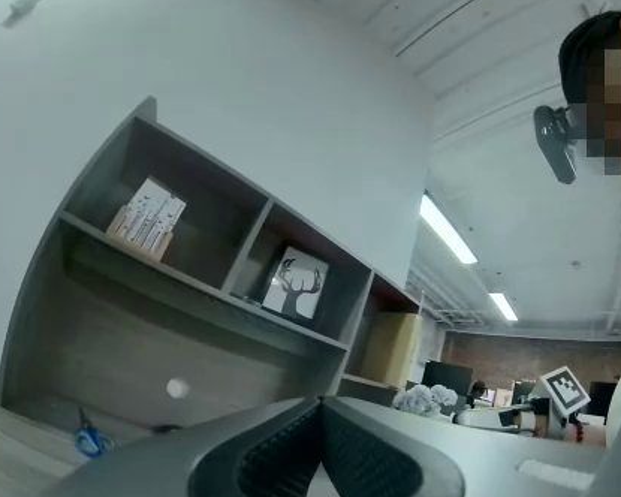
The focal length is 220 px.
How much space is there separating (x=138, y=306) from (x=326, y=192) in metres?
0.60

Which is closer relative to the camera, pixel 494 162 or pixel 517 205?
pixel 494 162

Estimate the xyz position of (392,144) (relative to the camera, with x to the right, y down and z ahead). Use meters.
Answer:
(0.375, -0.493, 1.001)

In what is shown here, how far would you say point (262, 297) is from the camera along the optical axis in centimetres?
51.3

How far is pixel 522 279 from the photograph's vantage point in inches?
101.48

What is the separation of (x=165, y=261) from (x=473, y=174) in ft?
8.02

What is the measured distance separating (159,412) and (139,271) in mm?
312

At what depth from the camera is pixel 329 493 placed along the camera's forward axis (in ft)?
1.05

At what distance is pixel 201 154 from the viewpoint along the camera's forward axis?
39.6cm

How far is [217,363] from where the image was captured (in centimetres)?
45.6

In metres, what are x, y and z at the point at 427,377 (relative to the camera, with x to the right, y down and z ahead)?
(1.459, 1.562, 2.299)

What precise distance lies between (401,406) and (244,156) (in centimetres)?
80.7

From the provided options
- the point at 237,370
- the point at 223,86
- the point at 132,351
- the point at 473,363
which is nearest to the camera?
the point at 132,351

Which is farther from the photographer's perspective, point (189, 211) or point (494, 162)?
point (494, 162)

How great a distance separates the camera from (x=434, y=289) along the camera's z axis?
386.5 centimetres

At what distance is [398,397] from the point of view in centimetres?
50.9

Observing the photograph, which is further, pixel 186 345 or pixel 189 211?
pixel 189 211

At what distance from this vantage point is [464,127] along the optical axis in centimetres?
156.5

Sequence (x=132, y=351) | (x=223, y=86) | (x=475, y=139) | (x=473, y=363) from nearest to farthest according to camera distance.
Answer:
(x=132, y=351)
(x=223, y=86)
(x=475, y=139)
(x=473, y=363)

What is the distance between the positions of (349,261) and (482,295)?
13.668 ft

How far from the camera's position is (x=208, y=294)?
38.7 centimetres

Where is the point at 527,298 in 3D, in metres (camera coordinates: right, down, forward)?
(3.655, 0.689, 2.841)

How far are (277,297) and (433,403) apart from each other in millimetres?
485
